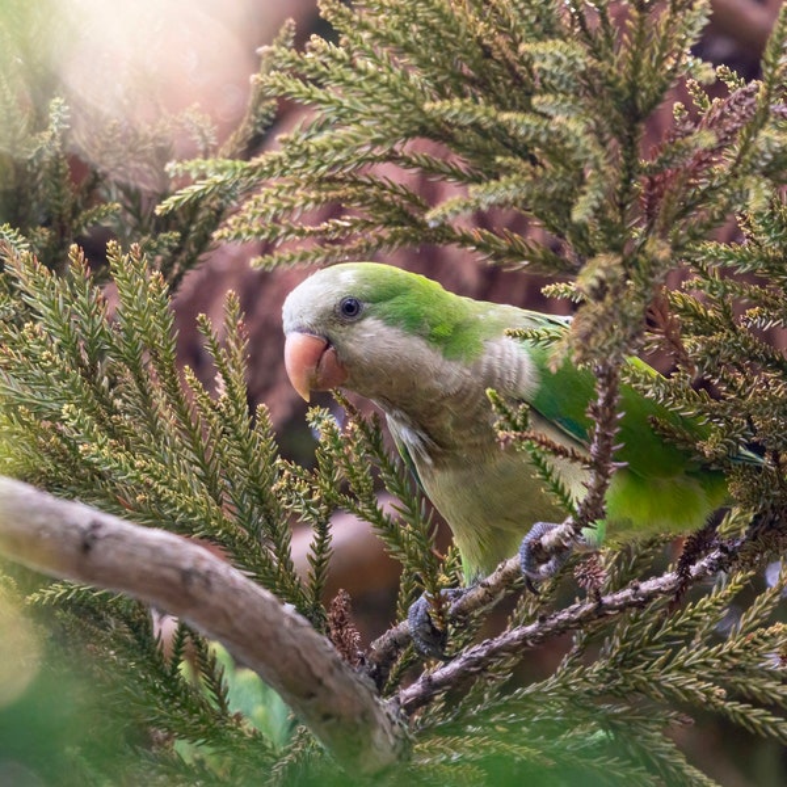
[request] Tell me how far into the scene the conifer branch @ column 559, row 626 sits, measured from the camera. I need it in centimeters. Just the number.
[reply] 47
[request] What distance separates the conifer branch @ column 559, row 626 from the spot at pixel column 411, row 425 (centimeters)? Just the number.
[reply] 14
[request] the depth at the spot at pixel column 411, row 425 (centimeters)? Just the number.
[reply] 59
